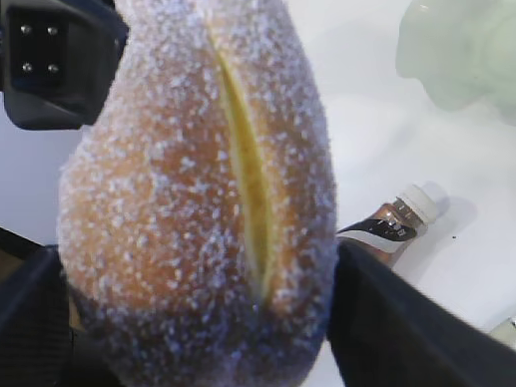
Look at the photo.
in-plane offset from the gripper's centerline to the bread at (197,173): Right: 0.0 centimeters and up: 3.7 centimeters.
